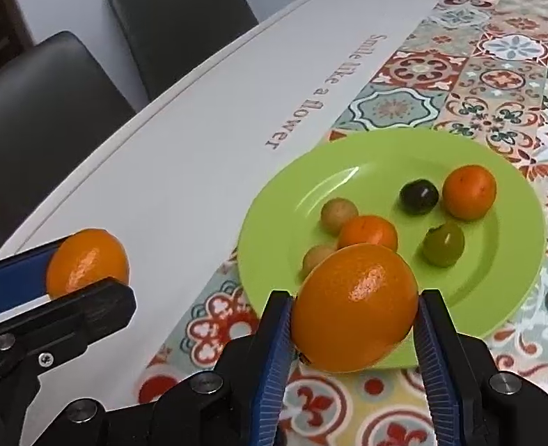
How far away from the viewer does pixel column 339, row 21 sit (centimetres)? 63.6 cm
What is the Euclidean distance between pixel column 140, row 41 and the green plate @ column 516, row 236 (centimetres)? 97.1 cm
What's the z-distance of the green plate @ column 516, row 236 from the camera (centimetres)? 25.4 cm
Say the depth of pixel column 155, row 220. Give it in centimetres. 40.2 cm
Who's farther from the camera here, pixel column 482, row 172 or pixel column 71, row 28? pixel column 71, row 28
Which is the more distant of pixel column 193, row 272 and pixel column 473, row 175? pixel column 193, row 272
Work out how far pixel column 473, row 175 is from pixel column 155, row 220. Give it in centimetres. 28.4 cm
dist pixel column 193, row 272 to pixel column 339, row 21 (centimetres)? 49.7 cm
